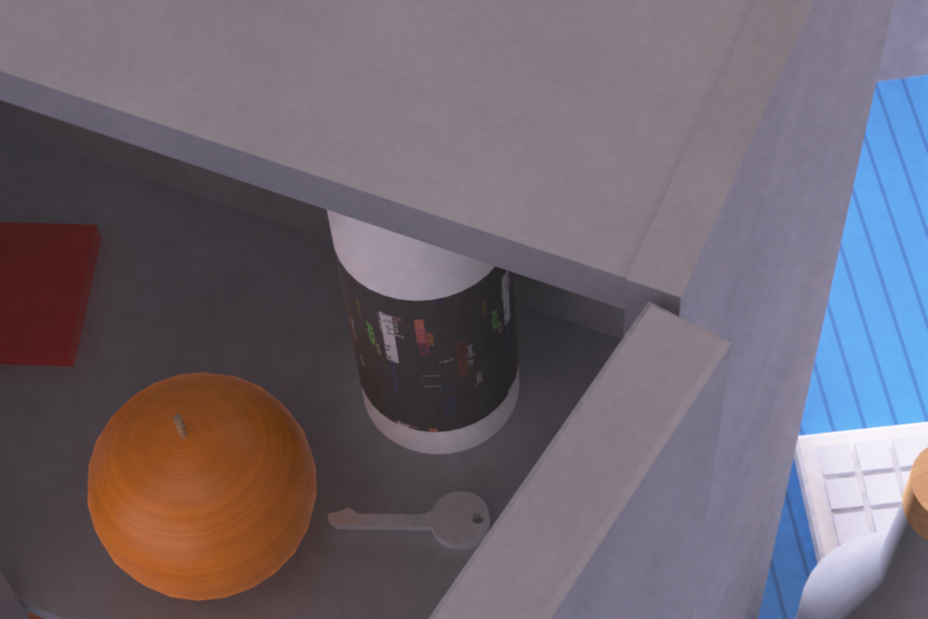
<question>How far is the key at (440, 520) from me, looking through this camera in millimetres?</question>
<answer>566 mm</answer>
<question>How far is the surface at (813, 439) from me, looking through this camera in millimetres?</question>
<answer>901 mm</answer>
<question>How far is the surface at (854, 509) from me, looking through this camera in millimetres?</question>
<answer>878 mm</answer>
